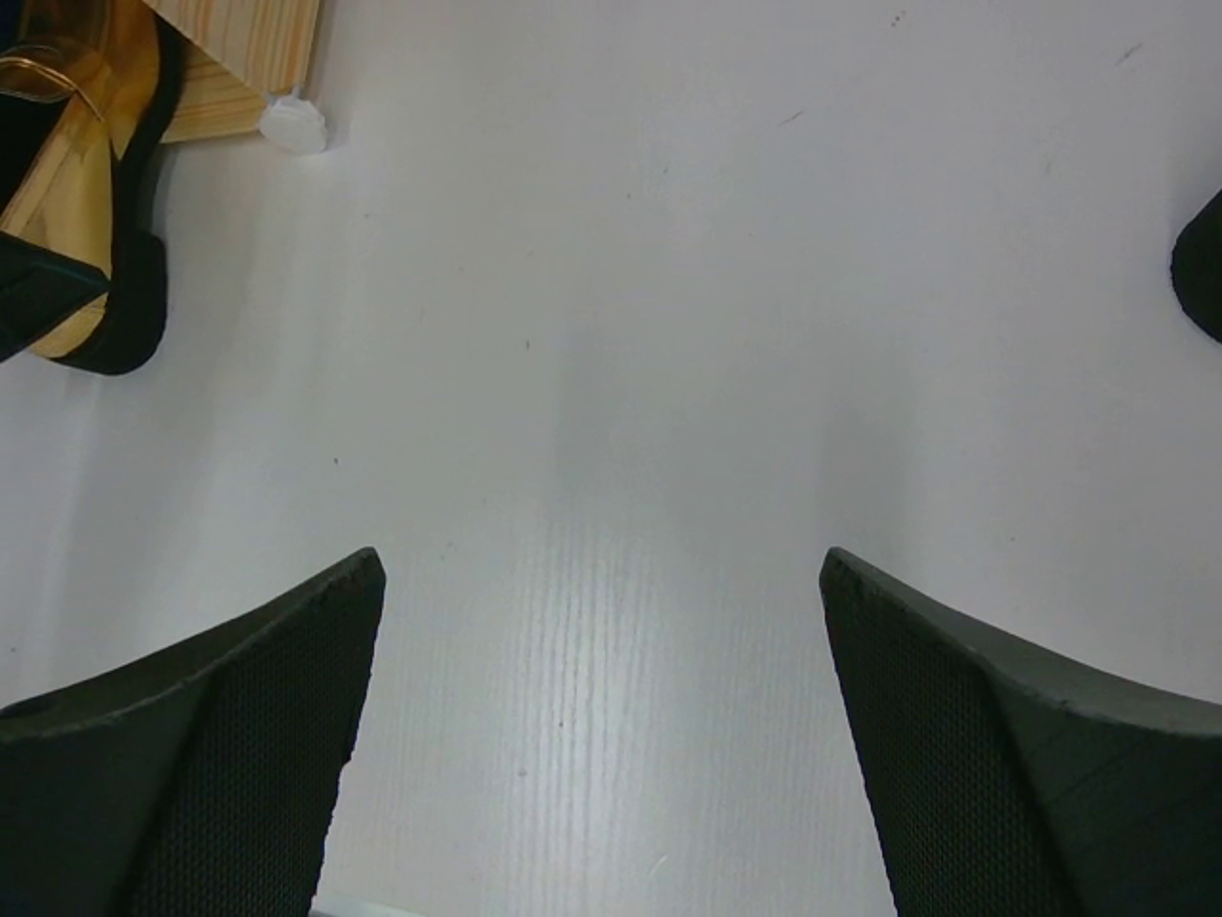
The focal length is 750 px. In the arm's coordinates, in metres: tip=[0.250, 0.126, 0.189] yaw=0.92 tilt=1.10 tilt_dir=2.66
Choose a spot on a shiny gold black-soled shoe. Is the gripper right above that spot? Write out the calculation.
Shiny gold black-soled shoe: pixel (90, 75)
Going straight down, the gripper lands at: (736, 592)
Error right in the picture ≈ -0.322 m
Error up in the picture ≈ 0.278 m
Picture right, in the arm's axes = (cos(yaw), sin(yaw)) = (cos(0.92), sin(0.92)) = (0.606, 0.796)
Picture up, in the arm's axes = (-sin(yaw), cos(yaw)) = (-0.796, 0.606)
Move = error right * picture right + error up * picture up = -0.322 * (0.606, 0.796) + 0.278 * (-0.796, 0.606) = (-0.416, -0.088) m
Goal = tip + move = (0.250, 0.126) + (-0.416, -0.088) = (-0.166, 0.038) m
Distance to move = sqrt((-0.416)^2 + (-0.088)^2) = 0.425 m
Lined up (within 0.02 m)? 0.425 >= 0.02, so no
